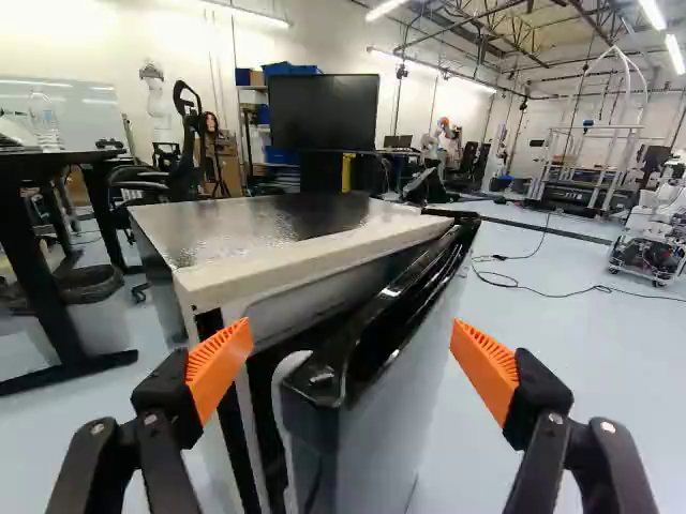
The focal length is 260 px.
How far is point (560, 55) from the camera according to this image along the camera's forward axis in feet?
20.227

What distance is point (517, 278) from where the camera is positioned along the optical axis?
7.429 feet

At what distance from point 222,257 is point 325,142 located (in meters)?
3.152

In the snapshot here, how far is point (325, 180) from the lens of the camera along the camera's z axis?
3.880 m

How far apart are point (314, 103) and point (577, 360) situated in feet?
10.300

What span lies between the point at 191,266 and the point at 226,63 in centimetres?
528.0

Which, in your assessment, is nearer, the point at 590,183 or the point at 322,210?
the point at 322,210

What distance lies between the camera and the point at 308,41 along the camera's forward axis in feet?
15.107

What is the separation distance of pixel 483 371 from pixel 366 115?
2.986 metres

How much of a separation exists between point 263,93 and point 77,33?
2.417m

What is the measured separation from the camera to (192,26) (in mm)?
3607

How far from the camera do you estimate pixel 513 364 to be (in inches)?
5.21

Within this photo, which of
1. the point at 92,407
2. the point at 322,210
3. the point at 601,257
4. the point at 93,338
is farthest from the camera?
the point at 601,257

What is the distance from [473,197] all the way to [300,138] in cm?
521.8

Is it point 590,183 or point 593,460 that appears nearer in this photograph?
point 593,460

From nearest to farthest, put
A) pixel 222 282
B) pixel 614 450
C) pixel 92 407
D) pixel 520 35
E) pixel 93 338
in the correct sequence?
pixel 614 450, pixel 222 282, pixel 92 407, pixel 93 338, pixel 520 35

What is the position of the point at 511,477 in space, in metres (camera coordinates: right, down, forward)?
(0.461, 0.608, 0.731)

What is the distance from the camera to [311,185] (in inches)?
154.65

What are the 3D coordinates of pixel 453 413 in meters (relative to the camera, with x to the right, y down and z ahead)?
(0.367, 0.532, 0.931)

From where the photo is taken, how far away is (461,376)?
3.592 ft

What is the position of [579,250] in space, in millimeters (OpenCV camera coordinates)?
(2750, -220, 3079)

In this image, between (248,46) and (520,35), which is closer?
(248,46)

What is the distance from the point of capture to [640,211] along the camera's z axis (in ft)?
7.333
